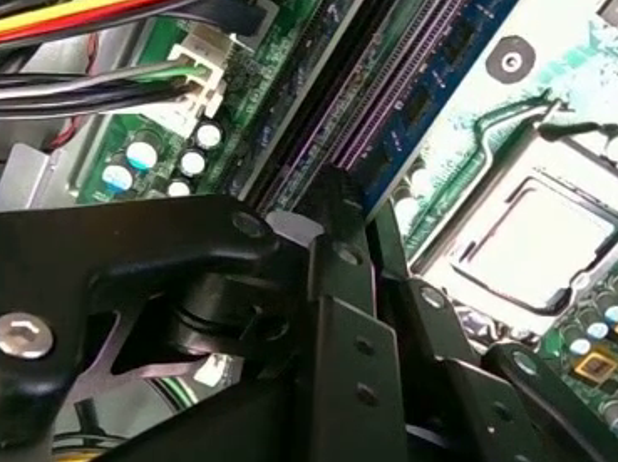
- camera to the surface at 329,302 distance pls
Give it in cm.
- 10.4 cm
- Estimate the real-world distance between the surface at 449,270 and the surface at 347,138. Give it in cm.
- 5.1 cm
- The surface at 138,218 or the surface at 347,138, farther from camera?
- the surface at 347,138
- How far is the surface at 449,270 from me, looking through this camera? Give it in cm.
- 19.0 cm
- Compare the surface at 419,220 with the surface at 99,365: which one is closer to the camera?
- the surface at 99,365
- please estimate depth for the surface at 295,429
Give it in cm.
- 8.2 cm
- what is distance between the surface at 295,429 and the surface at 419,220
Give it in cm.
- 11.3 cm
